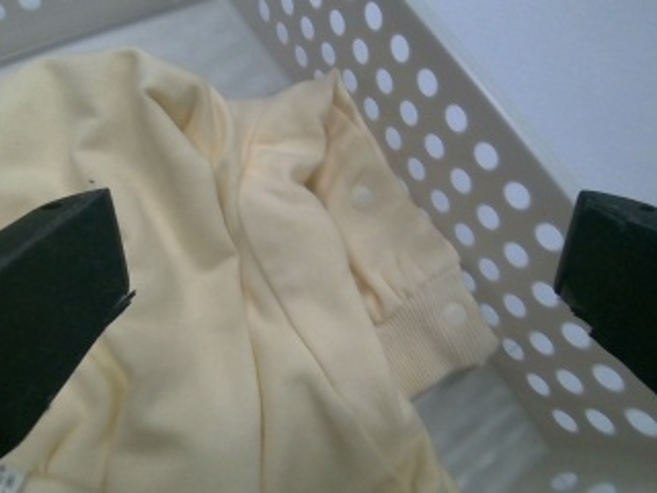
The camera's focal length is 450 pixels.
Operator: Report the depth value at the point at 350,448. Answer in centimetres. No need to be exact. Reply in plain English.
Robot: Looking through the camera, the point at 350,448 is about 14 centimeters away.
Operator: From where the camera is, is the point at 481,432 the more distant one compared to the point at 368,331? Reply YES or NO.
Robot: YES
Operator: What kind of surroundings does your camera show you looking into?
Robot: The inside of a perforated basket
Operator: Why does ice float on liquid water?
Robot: Ice floats because water expands as it freezes, making ice less dense than liquid water.
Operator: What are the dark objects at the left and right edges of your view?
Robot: Gripper fingers
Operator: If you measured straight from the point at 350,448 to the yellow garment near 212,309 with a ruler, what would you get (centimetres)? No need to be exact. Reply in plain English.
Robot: The straight-line distance between the point at 350,448 and the yellow garment near 212,309 is 6 centimeters.
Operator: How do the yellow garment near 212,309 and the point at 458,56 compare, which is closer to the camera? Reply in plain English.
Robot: Of the point at 458,56 and the yellow garment near 212,309, the one nearer the lens is the point at 458,56.
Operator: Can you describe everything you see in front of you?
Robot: I see a pale yellow garment with a ribbed cuff lying crumpled in a light grey or beige basket with round holes in its sides. Dark gripper fingers show at the left and right edges of the view. Beyond the basket on the right is a plain, pale surface.
